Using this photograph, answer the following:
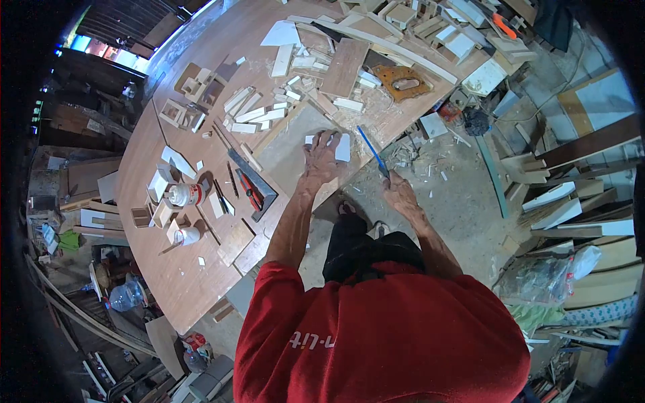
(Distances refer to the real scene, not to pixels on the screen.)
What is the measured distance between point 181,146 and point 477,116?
177.1cm

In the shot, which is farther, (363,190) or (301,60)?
(363,190)

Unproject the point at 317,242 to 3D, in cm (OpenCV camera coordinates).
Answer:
(-10.8, 23.1, 140.1)

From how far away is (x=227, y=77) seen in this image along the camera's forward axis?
0.632 metres

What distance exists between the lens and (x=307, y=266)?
4.594 feet

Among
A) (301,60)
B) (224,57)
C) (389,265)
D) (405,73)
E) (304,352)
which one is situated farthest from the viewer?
(224,57)

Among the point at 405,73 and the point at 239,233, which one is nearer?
the point at 405,73

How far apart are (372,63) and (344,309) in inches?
25.31

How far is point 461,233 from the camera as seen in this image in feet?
4.047

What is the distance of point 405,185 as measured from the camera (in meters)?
0.463

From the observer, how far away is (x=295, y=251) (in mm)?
395

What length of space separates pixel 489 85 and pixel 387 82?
0.394 m

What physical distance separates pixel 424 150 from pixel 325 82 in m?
0.912

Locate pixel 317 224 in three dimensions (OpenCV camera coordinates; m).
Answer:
(-0.111, 0.106, 1.372)

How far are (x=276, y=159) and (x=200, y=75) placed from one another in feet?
1.625

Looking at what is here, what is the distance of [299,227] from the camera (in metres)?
0.409

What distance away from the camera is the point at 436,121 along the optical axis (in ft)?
3.700

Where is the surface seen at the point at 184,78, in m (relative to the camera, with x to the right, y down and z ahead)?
(-0.569, -0.497, 0.513)

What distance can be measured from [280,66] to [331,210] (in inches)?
37.54

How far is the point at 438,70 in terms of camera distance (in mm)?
441

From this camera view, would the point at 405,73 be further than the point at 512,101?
No

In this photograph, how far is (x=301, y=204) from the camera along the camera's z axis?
42.9 cm

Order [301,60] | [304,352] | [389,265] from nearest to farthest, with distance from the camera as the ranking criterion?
1. [304,352]
2. [389,265]
3. [301,60]
